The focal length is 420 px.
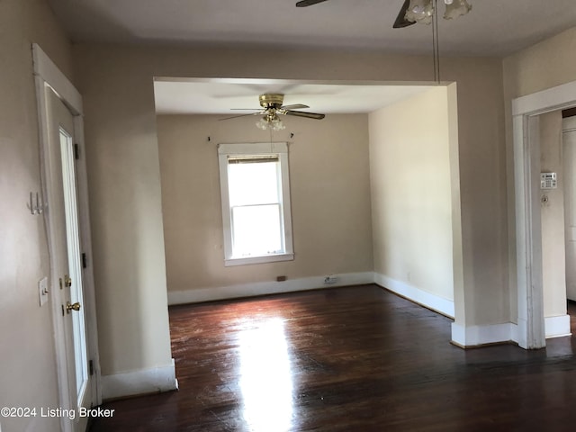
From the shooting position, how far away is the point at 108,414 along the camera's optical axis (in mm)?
2852

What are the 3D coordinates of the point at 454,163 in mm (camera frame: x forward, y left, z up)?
(3707, -1452, 460)

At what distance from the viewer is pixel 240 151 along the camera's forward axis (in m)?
5.89

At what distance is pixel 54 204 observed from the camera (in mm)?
2160

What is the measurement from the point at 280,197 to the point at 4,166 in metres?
4.67

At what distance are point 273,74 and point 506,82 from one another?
2059mm

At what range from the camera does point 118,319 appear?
3.05 m

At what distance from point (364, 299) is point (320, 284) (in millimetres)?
861

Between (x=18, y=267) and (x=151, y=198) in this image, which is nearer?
(x=18, y=267)

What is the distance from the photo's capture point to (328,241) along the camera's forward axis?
6.31 metres

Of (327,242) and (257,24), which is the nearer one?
(257,24)

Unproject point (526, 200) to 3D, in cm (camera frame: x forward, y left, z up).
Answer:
(357, -201, 13)

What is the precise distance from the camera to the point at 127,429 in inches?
104

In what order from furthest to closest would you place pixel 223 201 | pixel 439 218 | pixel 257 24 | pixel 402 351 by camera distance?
pixel 223 201, pixel 439 218, pixel 402 351, pixel 257 24

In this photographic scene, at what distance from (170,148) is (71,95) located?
3070mm

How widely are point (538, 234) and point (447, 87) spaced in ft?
4.85

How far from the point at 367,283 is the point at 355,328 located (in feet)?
6.81

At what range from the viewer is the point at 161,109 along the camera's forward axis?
17.1 feet

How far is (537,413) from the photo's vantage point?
2648 mm

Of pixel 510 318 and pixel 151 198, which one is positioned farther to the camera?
pixel 510 318

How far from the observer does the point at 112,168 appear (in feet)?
9.84

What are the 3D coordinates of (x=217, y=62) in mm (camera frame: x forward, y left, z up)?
(3135, 522, 1135)

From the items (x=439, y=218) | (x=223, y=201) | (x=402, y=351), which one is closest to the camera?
(x=402, y=351)
